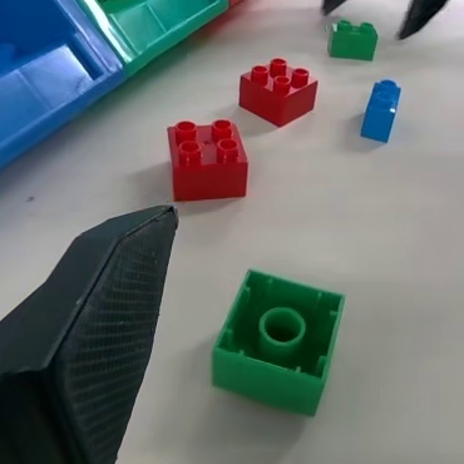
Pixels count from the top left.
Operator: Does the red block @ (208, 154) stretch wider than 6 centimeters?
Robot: no
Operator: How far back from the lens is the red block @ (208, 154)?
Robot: roughly 21.4 centimeters
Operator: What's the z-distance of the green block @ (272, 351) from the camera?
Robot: roughly 14.3 centimeters
